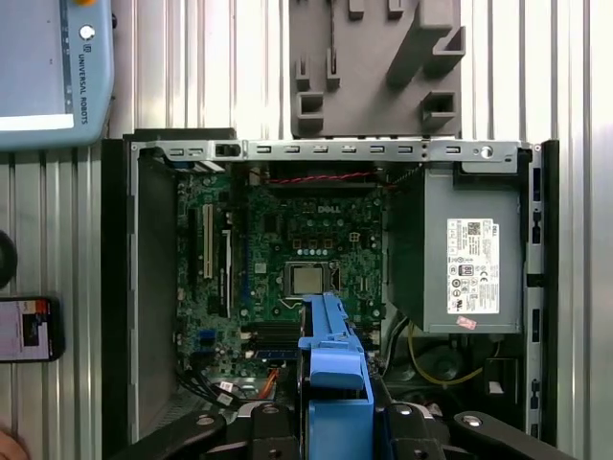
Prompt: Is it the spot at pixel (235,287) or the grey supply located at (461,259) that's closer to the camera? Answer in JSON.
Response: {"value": "grey supply located at (461,259)"}

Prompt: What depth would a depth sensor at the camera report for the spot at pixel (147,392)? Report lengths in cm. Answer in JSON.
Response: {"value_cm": 33.7}

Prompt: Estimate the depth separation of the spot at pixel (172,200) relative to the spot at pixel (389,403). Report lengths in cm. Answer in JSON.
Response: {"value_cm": 31.8}

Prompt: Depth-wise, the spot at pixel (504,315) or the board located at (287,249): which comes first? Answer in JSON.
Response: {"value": "spot at pixel (504,315)"}

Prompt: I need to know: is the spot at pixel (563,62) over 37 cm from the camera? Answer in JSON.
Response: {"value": true}

